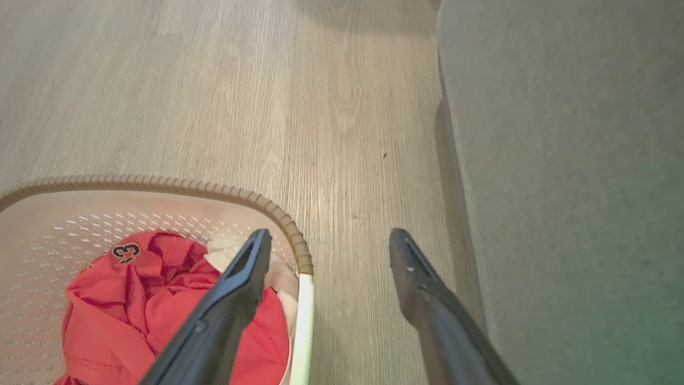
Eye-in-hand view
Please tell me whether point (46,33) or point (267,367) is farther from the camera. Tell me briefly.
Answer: Point (46,33) is the farther one.
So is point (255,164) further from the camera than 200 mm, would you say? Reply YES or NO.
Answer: YES
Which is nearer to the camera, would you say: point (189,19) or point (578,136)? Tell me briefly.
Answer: Point (578,136) is nearer the lens.
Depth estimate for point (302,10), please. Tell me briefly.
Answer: Estimated at 504 mm.
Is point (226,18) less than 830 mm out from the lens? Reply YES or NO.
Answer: YES
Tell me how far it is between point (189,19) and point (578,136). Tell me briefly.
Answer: About 621 mm, straight-line.
